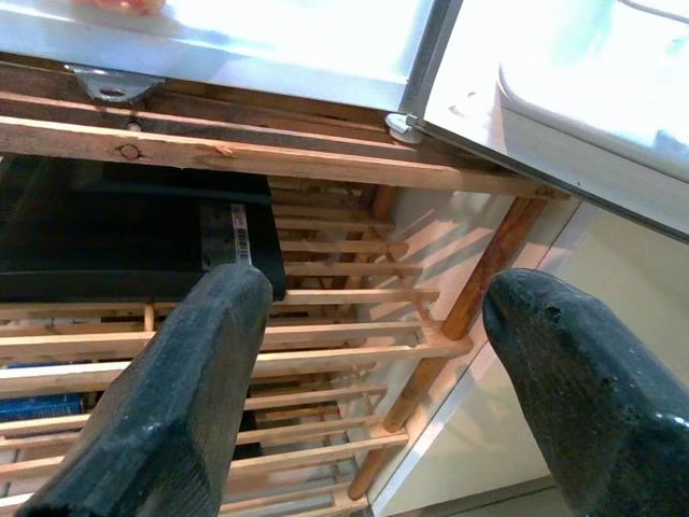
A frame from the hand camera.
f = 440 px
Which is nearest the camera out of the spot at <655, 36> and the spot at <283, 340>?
The spot at <655, 36>
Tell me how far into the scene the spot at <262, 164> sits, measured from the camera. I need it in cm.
Approximately 25.0 cm
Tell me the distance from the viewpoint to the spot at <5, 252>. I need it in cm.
Approximately 33.0 cm
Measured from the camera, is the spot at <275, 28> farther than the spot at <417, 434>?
No
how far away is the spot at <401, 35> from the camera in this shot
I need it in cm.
Approximately 29.8 cm
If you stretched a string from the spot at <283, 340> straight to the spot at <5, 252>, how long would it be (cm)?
Approximately 23.1 cm
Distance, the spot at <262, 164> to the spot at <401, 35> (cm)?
Approximately 14.1 cm
